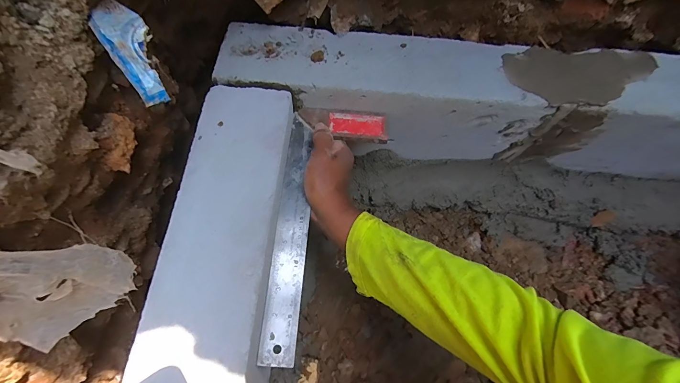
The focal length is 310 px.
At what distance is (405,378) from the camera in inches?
19.69

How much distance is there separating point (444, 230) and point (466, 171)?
11.0 centimetres

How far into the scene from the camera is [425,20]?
0.442 m

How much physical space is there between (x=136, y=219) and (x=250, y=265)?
0.147 metres

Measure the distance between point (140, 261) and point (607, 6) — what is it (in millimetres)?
649

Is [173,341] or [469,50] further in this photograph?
[469,50]

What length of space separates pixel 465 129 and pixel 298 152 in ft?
0.806

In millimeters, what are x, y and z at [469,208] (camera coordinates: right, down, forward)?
(234, 31, 567)

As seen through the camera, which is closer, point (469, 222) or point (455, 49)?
point (455, 49)

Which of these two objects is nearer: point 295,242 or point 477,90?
point 295,242

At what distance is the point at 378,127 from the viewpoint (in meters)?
0.410

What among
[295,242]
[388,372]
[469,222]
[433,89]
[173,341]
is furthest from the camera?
[469,222]

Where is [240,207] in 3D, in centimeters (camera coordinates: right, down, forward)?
(-10.2, 1.6, 32.1)

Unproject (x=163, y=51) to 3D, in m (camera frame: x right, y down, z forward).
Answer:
(-0.186, -0.147, 0.330)

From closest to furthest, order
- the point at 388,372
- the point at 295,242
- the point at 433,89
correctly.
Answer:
the point at 295,242 → the point at 433,89 → the point at 388,372

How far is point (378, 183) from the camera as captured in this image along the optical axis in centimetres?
54.1

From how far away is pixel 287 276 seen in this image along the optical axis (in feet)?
1.118

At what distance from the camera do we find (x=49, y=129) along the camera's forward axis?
0.690ft

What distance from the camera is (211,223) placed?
31.2 cm

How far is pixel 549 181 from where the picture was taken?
0.558 meters

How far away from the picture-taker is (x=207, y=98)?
0.364 m

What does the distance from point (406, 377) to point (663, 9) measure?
627 mm

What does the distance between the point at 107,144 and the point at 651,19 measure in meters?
0.653
